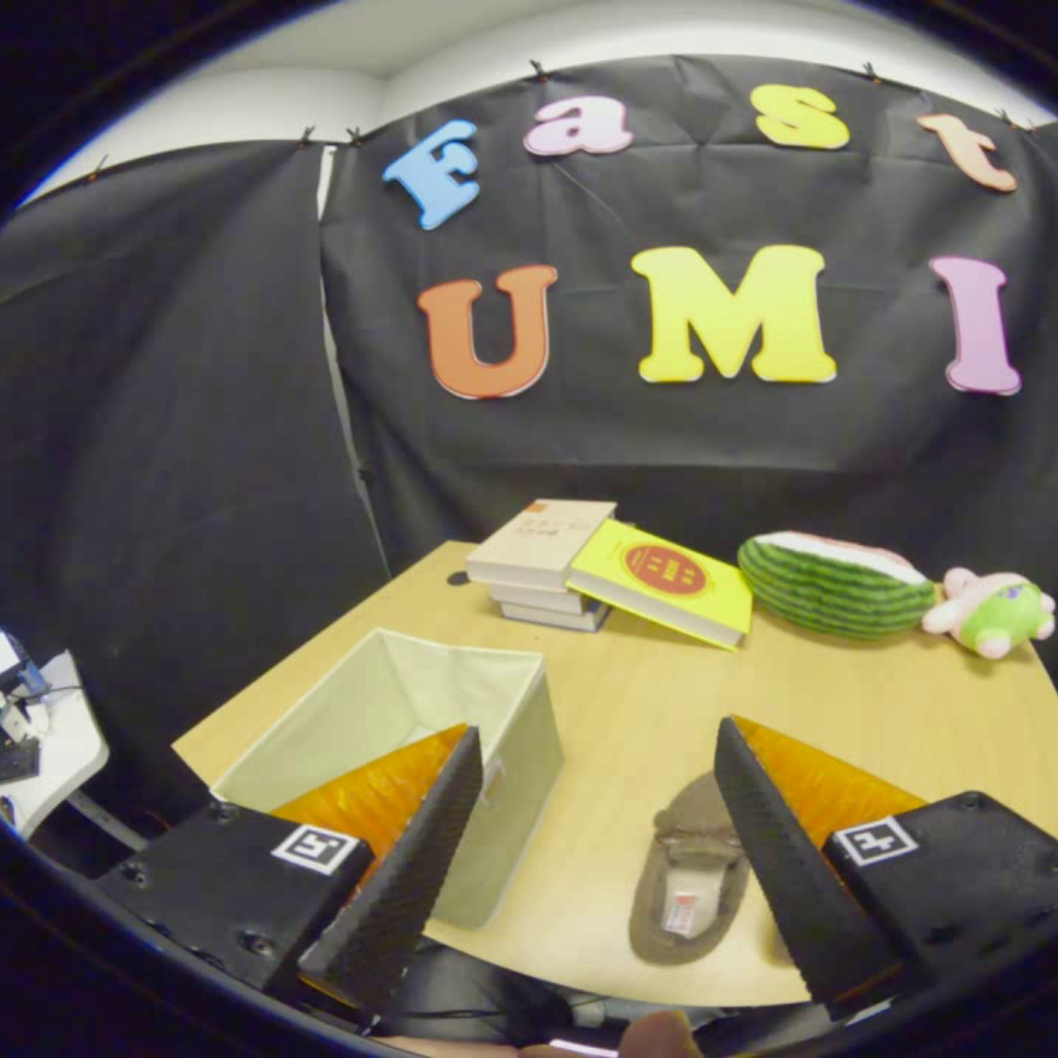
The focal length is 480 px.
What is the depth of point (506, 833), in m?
0.325
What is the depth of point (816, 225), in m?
0.612
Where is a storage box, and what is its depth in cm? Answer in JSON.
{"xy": [403, 719], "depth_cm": 48.2}
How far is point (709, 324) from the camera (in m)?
0.775
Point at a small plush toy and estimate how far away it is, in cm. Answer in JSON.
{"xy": [997, 610], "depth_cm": 47.3}
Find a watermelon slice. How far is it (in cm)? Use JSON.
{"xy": [835, 585], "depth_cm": 58.9}
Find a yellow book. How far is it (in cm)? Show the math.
Location: (666, 579)
Edge pixels: (582, 550), (750, 616)
Span in the image = √((750 - 582)² + (616 - 550)²) = 180 px
Physical span ≈ 27.1 cm
Distance = focal length × physical span / span in the image = 480 × 27.1 / 180 = 72.3 cm
